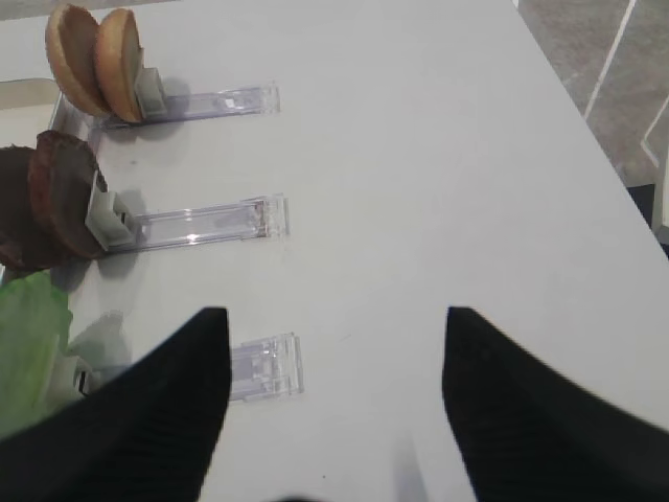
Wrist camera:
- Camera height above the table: 320 mm
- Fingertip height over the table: 207 mm
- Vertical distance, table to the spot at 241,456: 0 mm
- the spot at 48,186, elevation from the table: 85 mm
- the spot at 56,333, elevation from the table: 46 mm
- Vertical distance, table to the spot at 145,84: 39 mm
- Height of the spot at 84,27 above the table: 89 mm
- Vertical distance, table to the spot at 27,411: 51 mm
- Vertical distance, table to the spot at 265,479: 0 mm
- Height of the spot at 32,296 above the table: 69 mm
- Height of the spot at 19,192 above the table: 77 mm
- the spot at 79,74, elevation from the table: 73 mm
